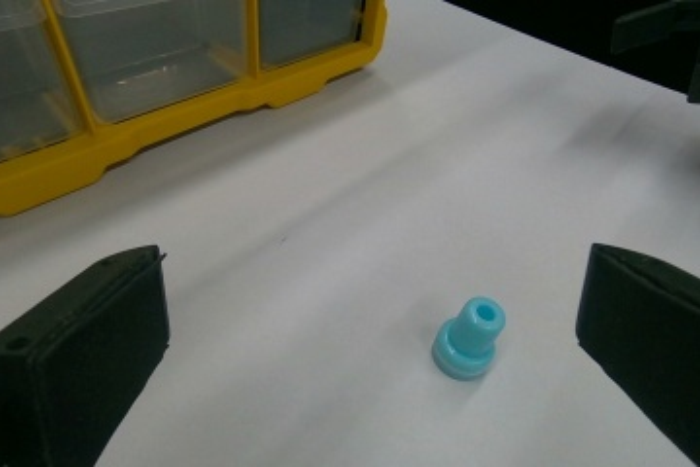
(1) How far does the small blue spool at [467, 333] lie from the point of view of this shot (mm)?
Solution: around 173 mm
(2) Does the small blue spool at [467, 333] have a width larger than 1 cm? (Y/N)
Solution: Y
